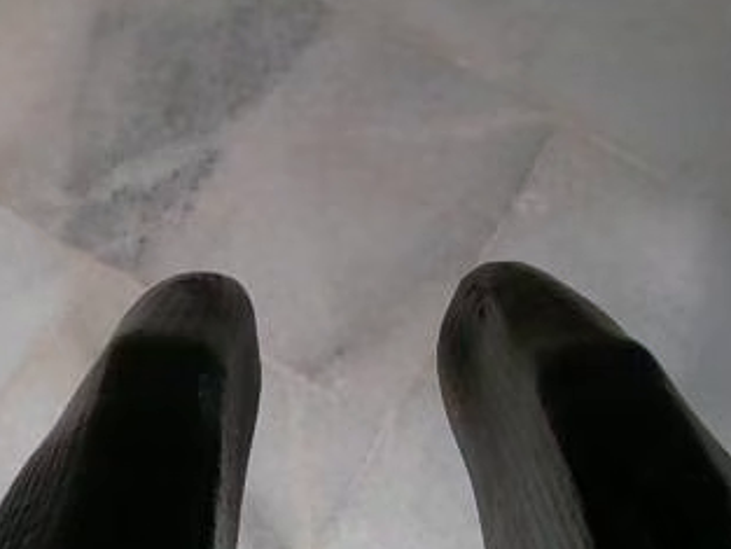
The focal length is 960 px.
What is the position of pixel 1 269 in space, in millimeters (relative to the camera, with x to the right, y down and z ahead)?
(-292, -3, 741)

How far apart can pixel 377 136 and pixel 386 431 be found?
8.36 inches

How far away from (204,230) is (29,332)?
166mm

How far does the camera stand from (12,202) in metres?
0.740

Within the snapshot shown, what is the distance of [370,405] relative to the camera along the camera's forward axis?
0.694m

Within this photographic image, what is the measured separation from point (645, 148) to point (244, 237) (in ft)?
0.954

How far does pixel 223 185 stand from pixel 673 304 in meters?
0.330

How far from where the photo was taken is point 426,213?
689mm

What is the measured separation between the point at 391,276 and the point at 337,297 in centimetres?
4.2

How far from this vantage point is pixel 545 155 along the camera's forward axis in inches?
26.63

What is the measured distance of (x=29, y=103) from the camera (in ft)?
2.430

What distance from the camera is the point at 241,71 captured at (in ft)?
2.335

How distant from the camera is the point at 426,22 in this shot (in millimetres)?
689

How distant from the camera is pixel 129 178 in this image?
724mm

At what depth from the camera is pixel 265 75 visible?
2.324 feet

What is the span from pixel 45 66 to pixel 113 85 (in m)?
0.062

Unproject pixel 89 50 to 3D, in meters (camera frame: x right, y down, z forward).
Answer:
(-0.218, -0.177, 0.734)

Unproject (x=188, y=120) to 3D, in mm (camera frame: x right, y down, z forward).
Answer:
(-136, -117, 718)
